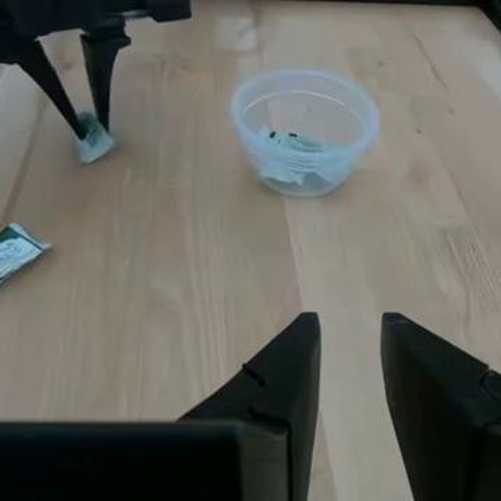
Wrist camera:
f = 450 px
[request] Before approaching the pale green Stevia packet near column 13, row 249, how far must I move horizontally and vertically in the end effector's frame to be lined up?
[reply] Go 19.5 centimeters left and 4.1 centimeters down.
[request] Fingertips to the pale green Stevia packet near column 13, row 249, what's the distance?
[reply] Something like 26.1 centimeters.
